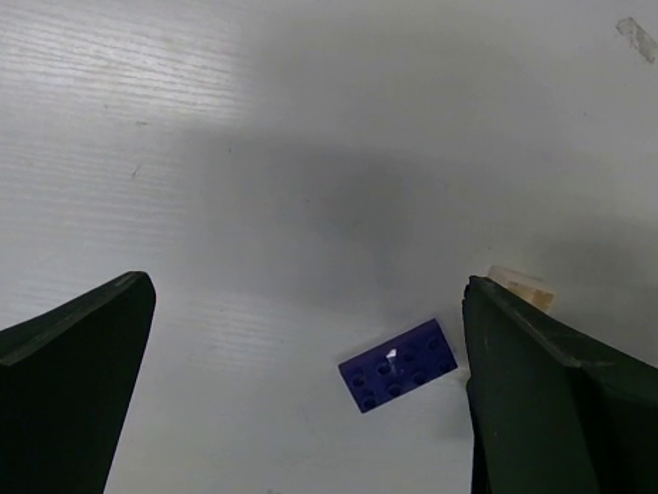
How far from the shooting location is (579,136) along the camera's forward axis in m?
0.307

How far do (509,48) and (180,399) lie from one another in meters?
0.265

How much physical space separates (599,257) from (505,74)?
0.124 m

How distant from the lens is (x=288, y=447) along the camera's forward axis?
13.41 inches

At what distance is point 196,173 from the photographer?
28.6 cm

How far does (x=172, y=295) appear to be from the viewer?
30.3 centimetres

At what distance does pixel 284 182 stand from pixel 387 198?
0.186ft

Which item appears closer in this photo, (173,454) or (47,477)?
(47,477)

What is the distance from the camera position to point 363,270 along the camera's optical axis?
1.028ft

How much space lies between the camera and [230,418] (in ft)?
1.080

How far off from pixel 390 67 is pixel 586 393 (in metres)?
0.238

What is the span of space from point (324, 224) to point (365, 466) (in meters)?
0.158

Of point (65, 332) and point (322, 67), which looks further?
point (322, 67)

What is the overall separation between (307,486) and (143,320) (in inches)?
9.55

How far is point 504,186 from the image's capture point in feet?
1.016

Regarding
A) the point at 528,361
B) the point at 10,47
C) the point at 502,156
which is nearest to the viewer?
the point at 528,361

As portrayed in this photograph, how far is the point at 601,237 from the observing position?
0.327 metres

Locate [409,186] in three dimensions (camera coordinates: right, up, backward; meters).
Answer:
(0.043, 0.033, -0.303)

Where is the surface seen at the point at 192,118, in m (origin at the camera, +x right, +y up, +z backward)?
(-0.069, 0.065, -0.278)

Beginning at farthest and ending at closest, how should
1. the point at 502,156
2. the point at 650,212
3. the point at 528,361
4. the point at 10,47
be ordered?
the point at 650,212
the point at 502,156
the point at 10,47
the point at 528,361

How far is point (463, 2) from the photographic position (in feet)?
0.913

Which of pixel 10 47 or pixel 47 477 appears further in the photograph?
pixel 10 47

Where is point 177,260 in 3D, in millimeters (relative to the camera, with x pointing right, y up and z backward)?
(-81, -7, -298)
